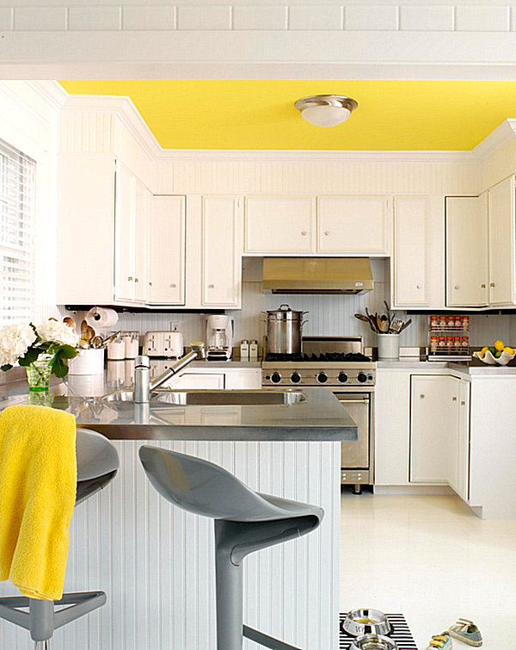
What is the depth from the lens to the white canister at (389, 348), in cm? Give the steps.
Edges: (388, 333), (388, 360)
Physical size parallel to the image plane ≈ 21.0 cm
Size in the image = 360 − 333 = 27 px
Focal length ≈ 680 px
Depth = focal length × physical size ÷ size in the image = 680 × 21.0 ÷ 27 = 528.9 cm
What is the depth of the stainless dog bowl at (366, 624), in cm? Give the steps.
Edges: (341, 625), (390, 623)
Physical size parallel to the image plane ≈ 19.8 cm
Size in the image = √((390 − 341)² + (625 − 623)²) = 49 px
Depth = focal length × physical size ÷ size in the image = 680 × 19.8 ÷ 49 = 274.8 cm
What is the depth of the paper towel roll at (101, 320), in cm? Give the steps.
Edges: (84, 318), (118, 318)
Physical size parallel to the image plane ≈ 21.6 cm
Size in the image = 118 − 84 = 34 px
Depth = focal length × physical size ÷ size in the image = 680 × 21.6 ÷ 34 = 432.0 cm
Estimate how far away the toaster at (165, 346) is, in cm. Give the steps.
Edges: (143, 344), (183, 344)
Physical size parallel to the image plane ≈ 30.7 cm
Size in the image = 183 − 143 = 40 px
Depth = focal length × physical size ÷ size in the image = 680 × 30.7 ÷ 40 = 521.9 cm
